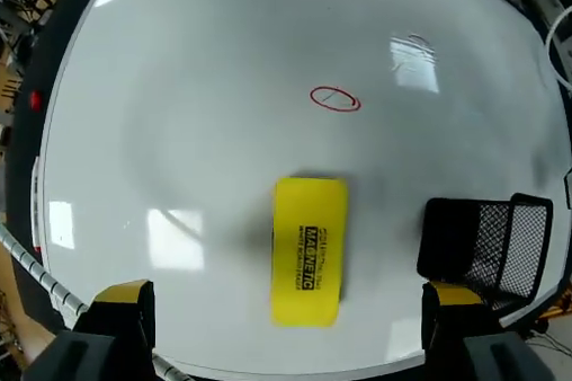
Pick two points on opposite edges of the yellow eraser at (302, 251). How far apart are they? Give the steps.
Real size ≈ 4.8 cm
Endpoints: (273, 251), (343, 253)
Apparent size = sqrt((343 - 273)^2 + (253 - 251)^2) = 70 px
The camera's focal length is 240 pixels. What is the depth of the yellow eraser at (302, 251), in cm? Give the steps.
Distance from the camera = focal length * real size / apparent size = 240 * 4.8 / 70 = 16.5 cm
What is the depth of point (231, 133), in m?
0.183
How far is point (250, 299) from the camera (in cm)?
17.8
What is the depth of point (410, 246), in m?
0.185
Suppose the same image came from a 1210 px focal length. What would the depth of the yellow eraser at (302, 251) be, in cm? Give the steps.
Distance from the camera = focal length * real size / apparent size = 1210 * 4.8 / 70 = 83.0 cm
